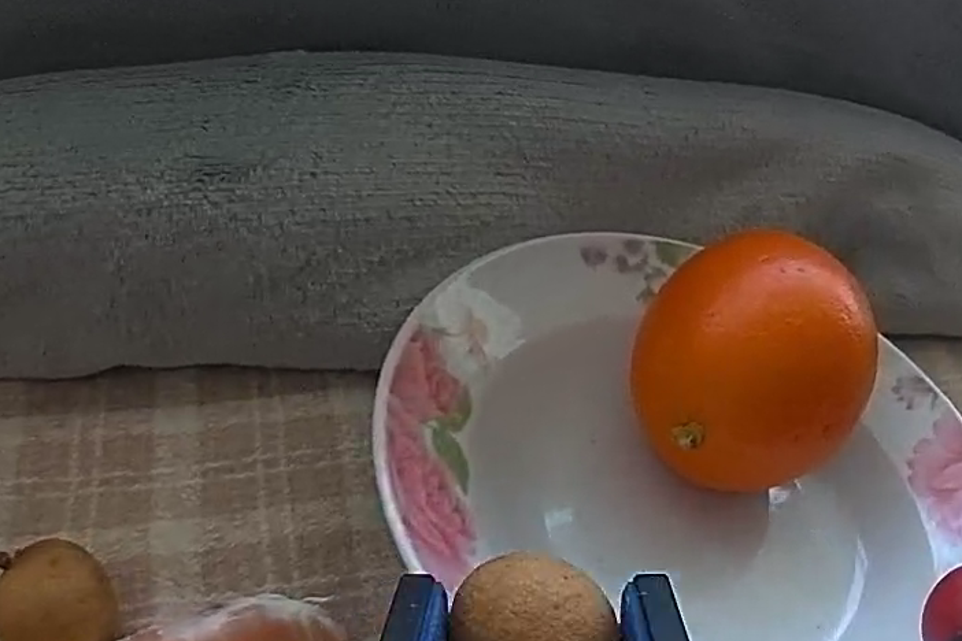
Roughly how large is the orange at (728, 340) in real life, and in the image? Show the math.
Real size ≈ 6.2 cm
Edge pixels: (667, 279), (837, 449)
Size in the image = √((837 - 667)² + (449 - 279)²) = 240 px
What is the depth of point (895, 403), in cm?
24.6
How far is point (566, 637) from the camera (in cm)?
11.0
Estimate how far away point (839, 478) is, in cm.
23.8
